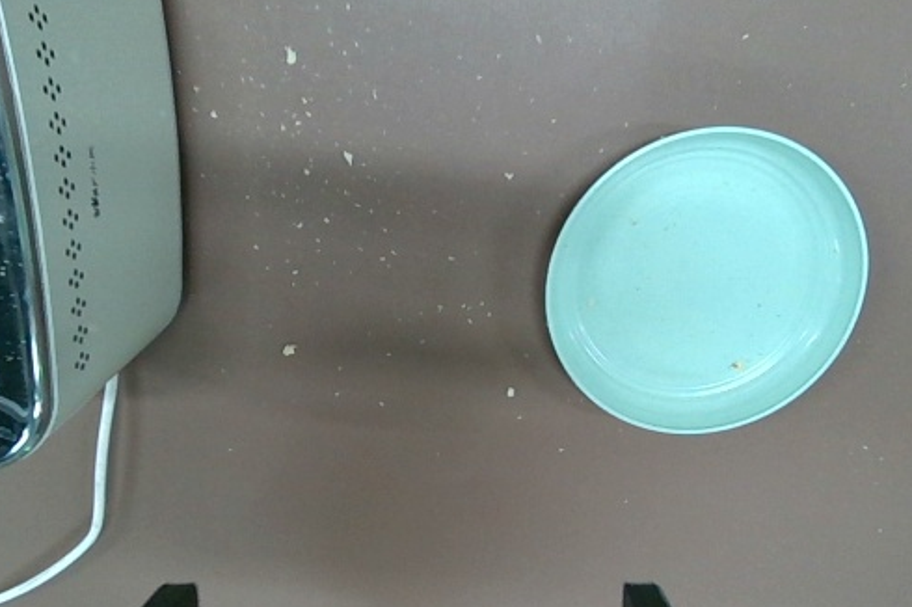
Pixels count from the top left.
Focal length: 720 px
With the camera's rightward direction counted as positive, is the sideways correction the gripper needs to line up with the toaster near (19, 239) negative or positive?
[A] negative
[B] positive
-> [A]
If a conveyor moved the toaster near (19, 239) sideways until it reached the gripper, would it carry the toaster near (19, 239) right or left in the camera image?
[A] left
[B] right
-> [B]
